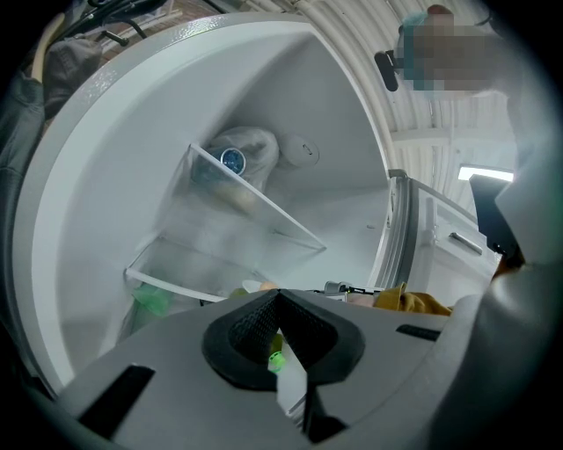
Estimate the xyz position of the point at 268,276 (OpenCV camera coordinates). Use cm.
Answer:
(-4.5, 20.0, 49.1)

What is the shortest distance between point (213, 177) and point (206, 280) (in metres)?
0.367

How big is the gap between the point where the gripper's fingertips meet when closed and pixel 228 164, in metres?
0.241

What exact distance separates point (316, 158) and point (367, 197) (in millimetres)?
195

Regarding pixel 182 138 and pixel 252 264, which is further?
pixel 252 264

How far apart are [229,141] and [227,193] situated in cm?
14.8

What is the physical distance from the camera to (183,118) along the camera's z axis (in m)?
0.092

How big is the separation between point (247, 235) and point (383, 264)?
46.0cm

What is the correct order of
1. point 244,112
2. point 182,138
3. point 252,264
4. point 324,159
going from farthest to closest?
1. point 252,264
2. point 324,159
3. point 244,112
4. point 182,138

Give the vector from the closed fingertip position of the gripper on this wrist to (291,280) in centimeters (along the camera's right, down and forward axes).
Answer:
(2.9, 13.1, 30.5)

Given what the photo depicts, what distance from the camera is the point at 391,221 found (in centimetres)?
28.9

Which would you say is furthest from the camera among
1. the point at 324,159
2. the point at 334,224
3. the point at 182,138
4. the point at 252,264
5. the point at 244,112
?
the point at 252,264

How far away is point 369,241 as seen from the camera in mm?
308

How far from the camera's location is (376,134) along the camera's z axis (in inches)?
8.62

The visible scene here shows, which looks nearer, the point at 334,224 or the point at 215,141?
the point at 215,141

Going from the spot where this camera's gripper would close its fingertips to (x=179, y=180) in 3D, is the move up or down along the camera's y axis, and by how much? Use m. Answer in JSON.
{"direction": "up", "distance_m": 0.150}

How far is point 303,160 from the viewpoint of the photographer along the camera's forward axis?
37.3cm

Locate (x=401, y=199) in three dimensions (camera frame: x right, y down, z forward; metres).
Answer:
(0.332, -0.071, 0.287)

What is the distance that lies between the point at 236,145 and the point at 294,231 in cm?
34.8

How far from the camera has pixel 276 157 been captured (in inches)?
13.77

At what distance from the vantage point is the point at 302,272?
405mm

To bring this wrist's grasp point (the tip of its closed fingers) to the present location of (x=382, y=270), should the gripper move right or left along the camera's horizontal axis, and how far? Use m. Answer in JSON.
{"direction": "right", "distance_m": 0.229}

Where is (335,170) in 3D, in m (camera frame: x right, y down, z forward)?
(0.166, -0.165, 0.365)

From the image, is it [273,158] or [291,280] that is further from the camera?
[291,280]

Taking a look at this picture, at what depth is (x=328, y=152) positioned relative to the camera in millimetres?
317

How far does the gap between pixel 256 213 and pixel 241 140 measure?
29.8 centimetres

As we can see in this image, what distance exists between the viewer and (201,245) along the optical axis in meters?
0.416
